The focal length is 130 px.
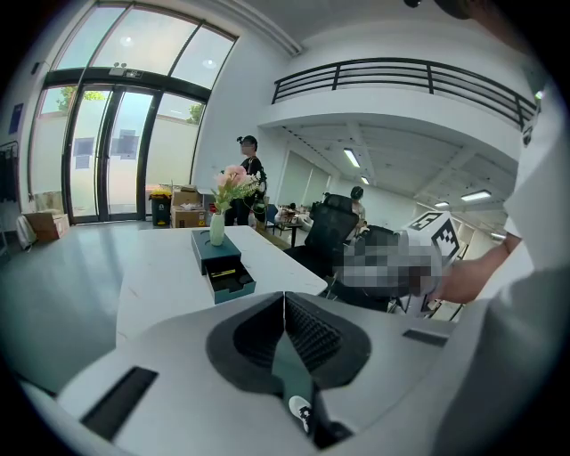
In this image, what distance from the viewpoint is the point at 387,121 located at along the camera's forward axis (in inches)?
50.30

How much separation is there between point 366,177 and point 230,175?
5.702 metres

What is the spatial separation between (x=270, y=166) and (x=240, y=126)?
125.6 centimetres

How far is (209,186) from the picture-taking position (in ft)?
8.336

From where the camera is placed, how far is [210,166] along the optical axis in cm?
239.7

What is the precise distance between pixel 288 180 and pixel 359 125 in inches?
102.17

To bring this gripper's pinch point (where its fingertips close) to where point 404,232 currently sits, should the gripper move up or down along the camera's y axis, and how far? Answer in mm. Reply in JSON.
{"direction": "up", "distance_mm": 45}

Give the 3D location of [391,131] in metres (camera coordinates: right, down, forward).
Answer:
(1.924, -1.722, 1.717)

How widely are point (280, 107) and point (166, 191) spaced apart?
2743mm

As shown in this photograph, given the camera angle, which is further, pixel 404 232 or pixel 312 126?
pixel 312 126

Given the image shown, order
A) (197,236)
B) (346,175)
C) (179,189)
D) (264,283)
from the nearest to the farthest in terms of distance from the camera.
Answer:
(264,283), (197,236), (179,189), (346,175)

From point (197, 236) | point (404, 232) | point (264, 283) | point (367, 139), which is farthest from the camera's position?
point (367, 139)

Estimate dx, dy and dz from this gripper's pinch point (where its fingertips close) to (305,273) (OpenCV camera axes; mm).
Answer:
(90, 160, 476)

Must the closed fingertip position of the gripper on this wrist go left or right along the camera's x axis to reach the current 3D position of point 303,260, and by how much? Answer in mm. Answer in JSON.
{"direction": "right", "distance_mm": 182}

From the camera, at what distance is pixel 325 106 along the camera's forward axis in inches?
64.32

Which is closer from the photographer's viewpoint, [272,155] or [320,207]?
[320,207]

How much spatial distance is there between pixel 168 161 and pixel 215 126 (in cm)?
113.5

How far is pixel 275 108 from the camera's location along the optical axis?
2.303 m

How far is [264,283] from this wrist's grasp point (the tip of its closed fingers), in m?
0.397

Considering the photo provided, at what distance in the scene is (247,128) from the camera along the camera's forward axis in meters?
2.557

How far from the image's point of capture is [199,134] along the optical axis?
2.063 meters

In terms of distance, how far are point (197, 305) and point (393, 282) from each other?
0.442 m

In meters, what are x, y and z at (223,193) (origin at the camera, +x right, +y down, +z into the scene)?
(-0.210, -0.117, 0.439)

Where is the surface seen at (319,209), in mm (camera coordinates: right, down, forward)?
(424, -209, 1586)

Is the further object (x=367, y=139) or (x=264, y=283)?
(x=367, y=139)

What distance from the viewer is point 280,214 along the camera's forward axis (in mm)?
4253

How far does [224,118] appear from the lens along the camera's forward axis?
2165 millimetres
